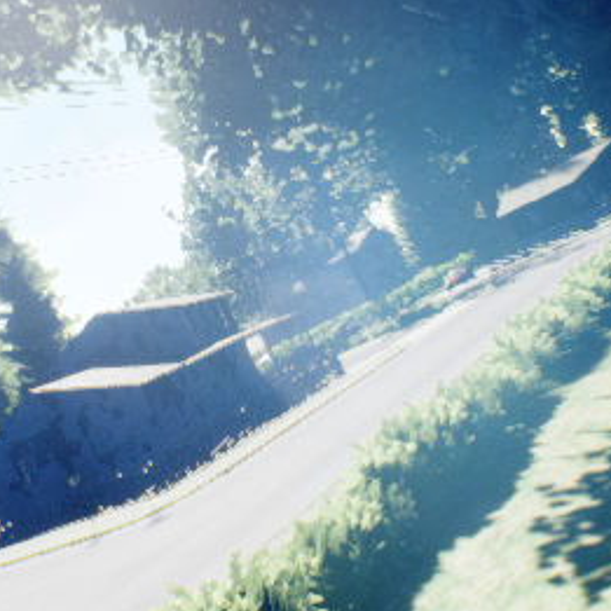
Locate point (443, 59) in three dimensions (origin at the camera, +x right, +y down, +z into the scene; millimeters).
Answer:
(1890, -3524, 10564)

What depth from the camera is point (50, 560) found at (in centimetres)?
2708

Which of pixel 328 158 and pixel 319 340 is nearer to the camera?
pixel 328 158

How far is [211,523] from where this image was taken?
20742mm

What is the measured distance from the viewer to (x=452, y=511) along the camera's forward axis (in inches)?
518

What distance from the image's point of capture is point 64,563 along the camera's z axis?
993 inches

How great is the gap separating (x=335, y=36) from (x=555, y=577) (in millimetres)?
8595

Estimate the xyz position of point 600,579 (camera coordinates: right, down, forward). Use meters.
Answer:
(3.08, 2.87, 8.94)

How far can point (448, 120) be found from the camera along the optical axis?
501 inches

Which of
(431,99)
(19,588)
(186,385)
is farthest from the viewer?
(186,385)

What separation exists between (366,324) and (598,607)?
71357mm

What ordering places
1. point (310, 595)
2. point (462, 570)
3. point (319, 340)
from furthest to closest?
point (319, 340) → point (462, 570) → point (310, 595)

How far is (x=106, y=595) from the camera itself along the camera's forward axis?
18.2m

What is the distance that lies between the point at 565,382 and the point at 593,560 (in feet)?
30.4

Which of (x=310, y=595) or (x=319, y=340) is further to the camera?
(x=319, y=340)

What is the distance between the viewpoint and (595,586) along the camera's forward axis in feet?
29.0

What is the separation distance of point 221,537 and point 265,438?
1271 centimetres

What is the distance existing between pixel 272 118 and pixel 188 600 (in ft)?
23.4

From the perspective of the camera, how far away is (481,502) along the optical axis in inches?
512

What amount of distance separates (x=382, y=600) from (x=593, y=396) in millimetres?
7276

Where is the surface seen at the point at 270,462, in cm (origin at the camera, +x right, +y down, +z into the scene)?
(-138, 510, 2601)

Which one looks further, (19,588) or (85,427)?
(85,427)

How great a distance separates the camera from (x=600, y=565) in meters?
9.25
